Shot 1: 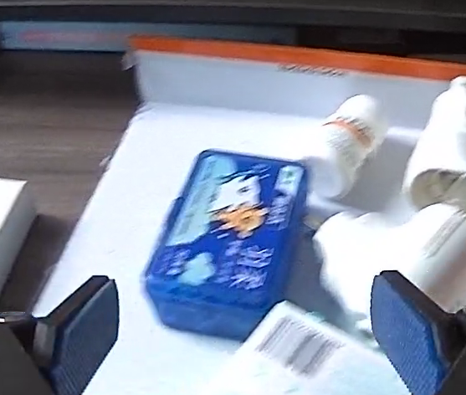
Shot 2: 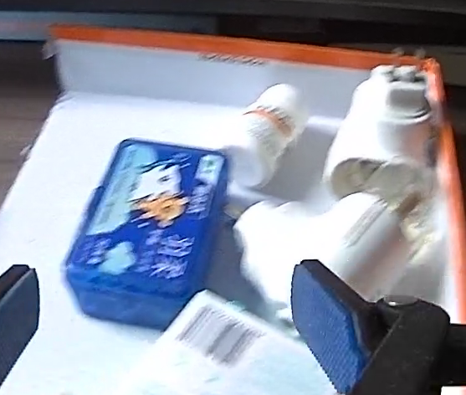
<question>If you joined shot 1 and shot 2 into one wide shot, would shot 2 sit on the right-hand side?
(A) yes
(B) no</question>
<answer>(A) yes</answer>
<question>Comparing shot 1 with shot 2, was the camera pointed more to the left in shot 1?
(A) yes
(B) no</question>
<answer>(A) yes</answer>
